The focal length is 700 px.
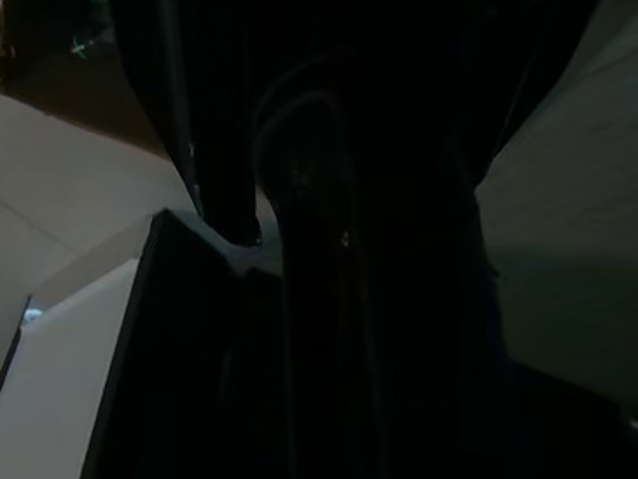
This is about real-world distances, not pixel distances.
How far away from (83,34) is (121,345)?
40.0 cm

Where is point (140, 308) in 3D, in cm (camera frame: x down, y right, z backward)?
(9.7, -25.2, -95.7)

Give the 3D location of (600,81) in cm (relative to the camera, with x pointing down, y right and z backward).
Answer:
(-19.1, 34.4, -91.5)

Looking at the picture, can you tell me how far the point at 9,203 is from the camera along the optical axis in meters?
1.083

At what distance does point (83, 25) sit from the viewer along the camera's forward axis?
761 millimetres

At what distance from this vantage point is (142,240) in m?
1.060

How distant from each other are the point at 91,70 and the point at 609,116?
0.643 m

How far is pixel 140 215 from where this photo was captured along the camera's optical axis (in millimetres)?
1089

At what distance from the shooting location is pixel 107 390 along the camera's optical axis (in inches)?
34.51

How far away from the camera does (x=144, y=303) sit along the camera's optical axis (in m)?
0.963

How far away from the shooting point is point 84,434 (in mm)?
860

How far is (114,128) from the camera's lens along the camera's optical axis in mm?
753

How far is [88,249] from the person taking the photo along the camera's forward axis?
3.775 feet

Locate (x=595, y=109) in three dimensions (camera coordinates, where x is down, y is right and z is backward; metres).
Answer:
(-0.162, 0.347, -0.937)
